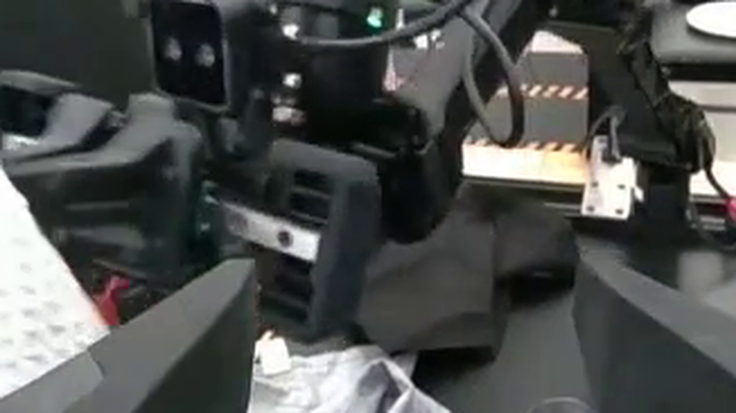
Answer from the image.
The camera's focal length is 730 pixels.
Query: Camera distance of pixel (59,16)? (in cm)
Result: 167.0 cm
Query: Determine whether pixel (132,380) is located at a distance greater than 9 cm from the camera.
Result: No
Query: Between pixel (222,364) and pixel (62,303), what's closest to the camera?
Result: Pixel (222,364)
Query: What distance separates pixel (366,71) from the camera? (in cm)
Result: 33.7 cm
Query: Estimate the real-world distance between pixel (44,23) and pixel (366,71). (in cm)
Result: 154.8 cm
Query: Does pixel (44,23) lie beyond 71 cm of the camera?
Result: Yes
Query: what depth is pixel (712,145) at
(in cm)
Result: 74.6 cm
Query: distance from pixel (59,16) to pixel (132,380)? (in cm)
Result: 181.0 cm
